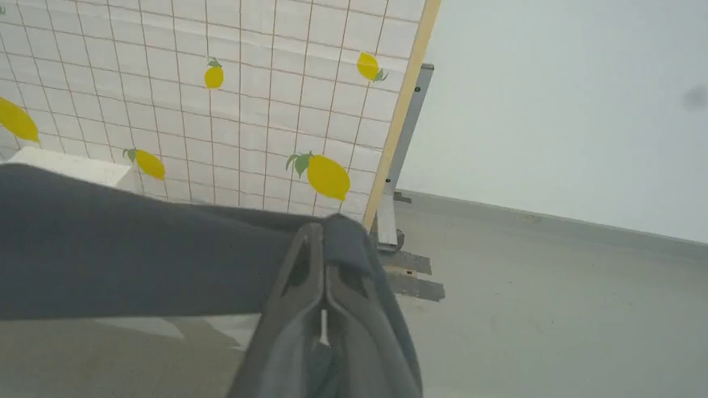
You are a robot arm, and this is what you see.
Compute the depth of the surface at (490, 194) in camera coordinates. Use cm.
approx. 95.2 cm
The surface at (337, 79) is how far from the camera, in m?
approx. 0.589 m
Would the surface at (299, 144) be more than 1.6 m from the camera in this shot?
no
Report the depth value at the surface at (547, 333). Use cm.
approx. 79.9 cm
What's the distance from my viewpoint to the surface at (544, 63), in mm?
approx. 755 mm
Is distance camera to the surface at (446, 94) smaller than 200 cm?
yes
